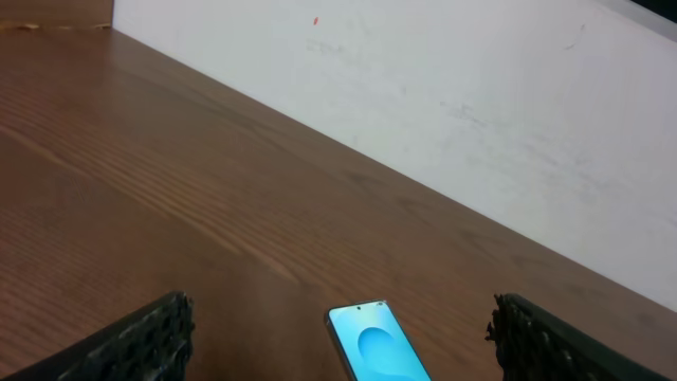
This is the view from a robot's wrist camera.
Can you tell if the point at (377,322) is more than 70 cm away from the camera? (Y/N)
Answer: N
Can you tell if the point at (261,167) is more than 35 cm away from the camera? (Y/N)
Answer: Y
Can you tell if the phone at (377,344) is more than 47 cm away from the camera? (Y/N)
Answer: N
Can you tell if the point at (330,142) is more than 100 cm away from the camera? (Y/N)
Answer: N
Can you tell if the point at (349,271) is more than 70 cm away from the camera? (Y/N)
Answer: N
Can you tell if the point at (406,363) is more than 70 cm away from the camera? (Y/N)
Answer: N
